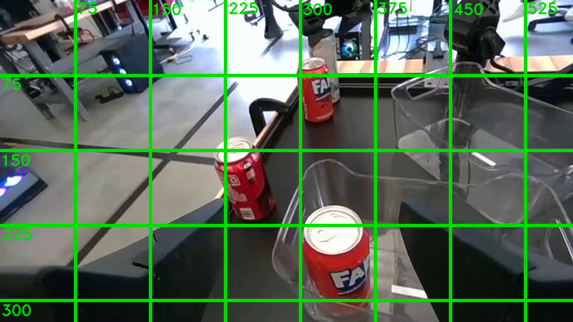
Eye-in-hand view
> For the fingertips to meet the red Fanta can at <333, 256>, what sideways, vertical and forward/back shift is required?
2.7 centimetres right, 10.4 centimetres down and 10.9 centimetres forward, gripper frame.
